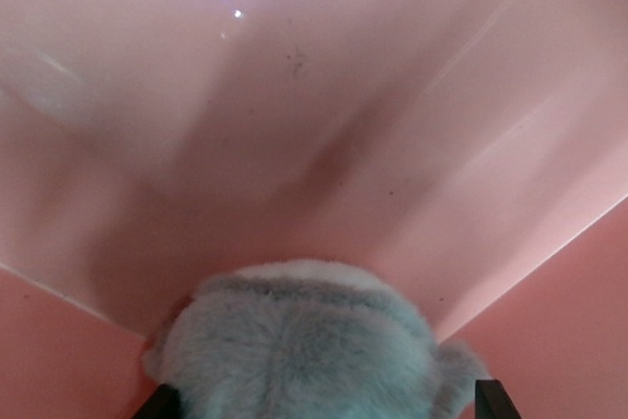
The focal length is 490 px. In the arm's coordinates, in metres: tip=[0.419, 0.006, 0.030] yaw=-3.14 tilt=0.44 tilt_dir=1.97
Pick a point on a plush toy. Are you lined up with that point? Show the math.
Plush toy: at (319, 389)
Where the gripper would land: (331, 389)
Error right in the picture ~ -0.005 m
Error up in the picture ~ 0.023 m
Picture right, in the arm's axes = (cos(yaw), sin(yaw)) = (cos(-3.14), sin(-3.14)) = (-1.000, -0.002)
Picture up, in the arm's axes = (-sin(yaw), cos(yaw)) = (0.002, -1.000)
Move = error right * picture right + error up * picture up = -0.005 * (-1.000, -0.002) + 0.023 * (0.002, -1.000) = (0.005, -0.023) m
New position = tip + move = (0.419, 0.006) + (0.005, -0.023) = (0.424, -0.017) m
Distance to move = sqrt(0.005**2 + (-0.023)**2) = 0.024 m
Lined up (within 0.02 m)? 0.024 >= 0.02, so no
